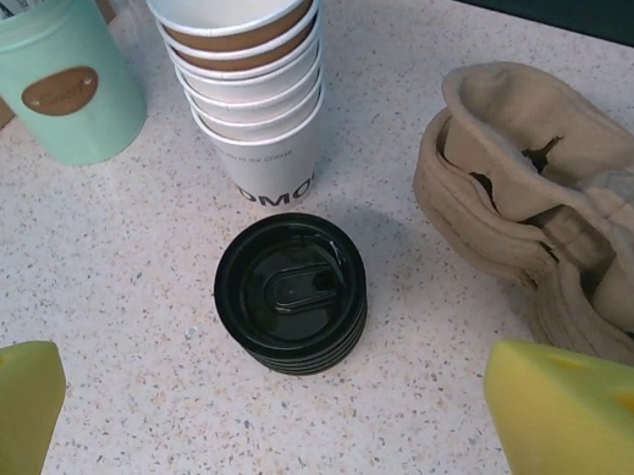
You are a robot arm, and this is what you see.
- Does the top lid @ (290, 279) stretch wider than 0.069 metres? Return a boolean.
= True
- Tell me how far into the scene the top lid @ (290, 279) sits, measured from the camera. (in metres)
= 0.301
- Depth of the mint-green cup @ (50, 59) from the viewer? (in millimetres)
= 343
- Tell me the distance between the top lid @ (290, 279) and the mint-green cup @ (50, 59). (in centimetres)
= 23.1
